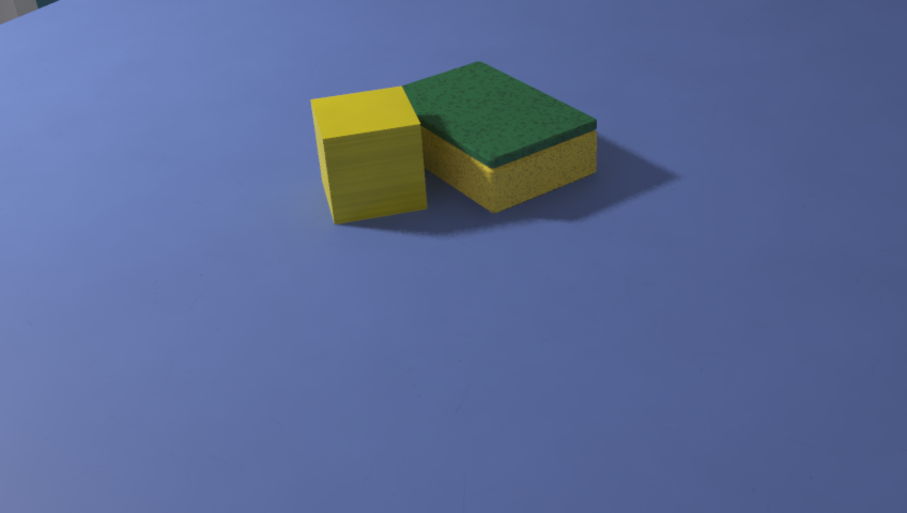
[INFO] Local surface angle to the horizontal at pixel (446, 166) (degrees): 90
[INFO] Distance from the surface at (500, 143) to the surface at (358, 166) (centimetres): 8
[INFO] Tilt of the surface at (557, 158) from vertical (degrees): 0
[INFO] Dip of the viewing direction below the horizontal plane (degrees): 33
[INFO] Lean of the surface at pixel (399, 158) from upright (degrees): 0
